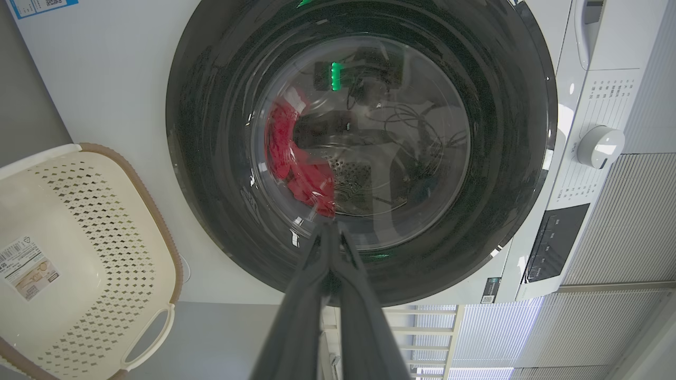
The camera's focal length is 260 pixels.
Q: At what distance from the camera does point x=60, y=335 appear? Give it in cm. No need to be exact.
A: 34 centimeters.
Q: depth check: point x=270, y=283 vs point x=476, y=174, which is farther
A: Point x=270, y=283.
Q: Now find how far point x=514, y=185 is from point x=220, y=65. Give it in cm. No need to be exact.
A: 36 centimeters.
Q: Let me check the distance from point x=270, y=283 to point x=233, y=51. Give it in cm. No need to be exact.
A: 32 centimeters.
Q: What's the distance between point x=476, y=174 and point x=216, y=55? Give it in cm. No need to be exact.
A: 33 centimeters.
Q: What's the depth of point x=220, y=65 in this frame? Give it in cm. No need to be exact.
A: 27 centimeters.
Q: Please verify whether the lens is less than 59 centimeters from point x=514, y=185. Answer yes or no.
A: Yes.
Q: What distance separates point x=233, y=51 from the camera? Give it in cm. No need to be exact.
A: 27 centimeters.
